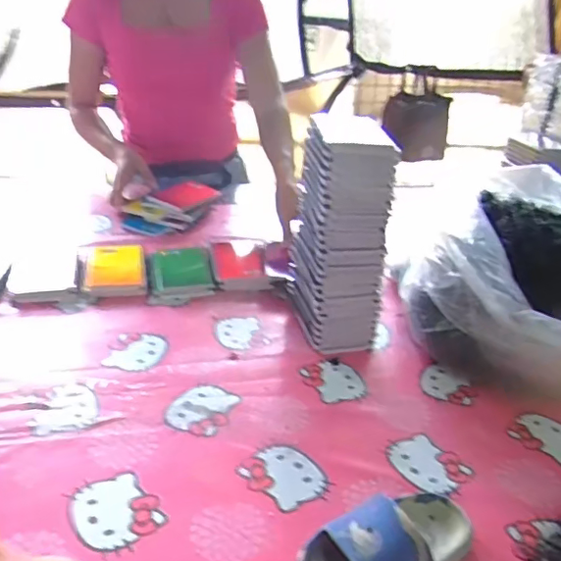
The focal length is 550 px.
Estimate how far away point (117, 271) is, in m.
0.863
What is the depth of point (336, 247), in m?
0.700
